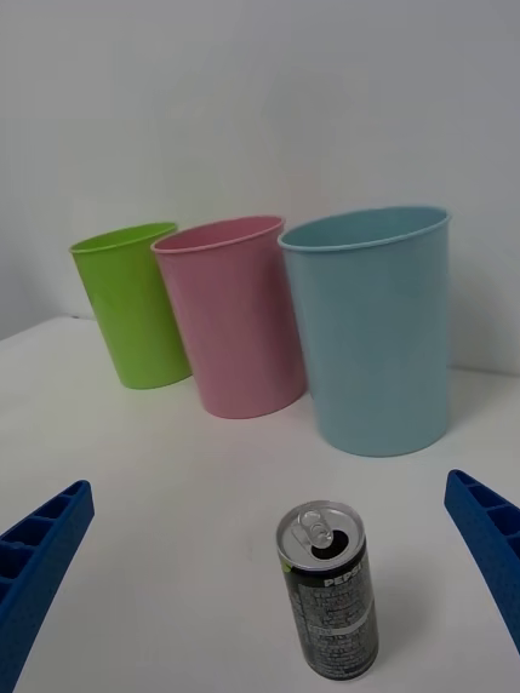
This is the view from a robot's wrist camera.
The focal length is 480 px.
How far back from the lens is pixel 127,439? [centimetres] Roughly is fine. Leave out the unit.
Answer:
61
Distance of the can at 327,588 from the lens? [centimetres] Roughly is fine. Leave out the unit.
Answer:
26
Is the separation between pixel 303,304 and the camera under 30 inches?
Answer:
Yes
